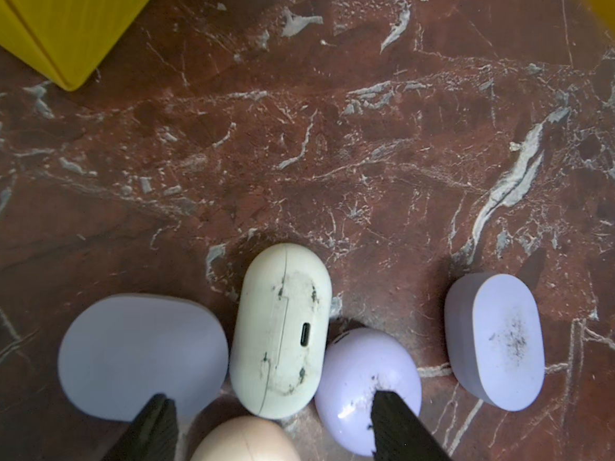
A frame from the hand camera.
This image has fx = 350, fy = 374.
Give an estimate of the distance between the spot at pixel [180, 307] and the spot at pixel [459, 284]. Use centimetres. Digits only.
14.0
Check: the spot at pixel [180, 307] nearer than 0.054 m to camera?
No
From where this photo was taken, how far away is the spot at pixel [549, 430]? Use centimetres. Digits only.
21.8
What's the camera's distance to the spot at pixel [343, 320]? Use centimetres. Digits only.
18.0
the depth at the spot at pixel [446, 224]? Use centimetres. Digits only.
20.6
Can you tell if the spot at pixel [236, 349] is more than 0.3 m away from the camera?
No
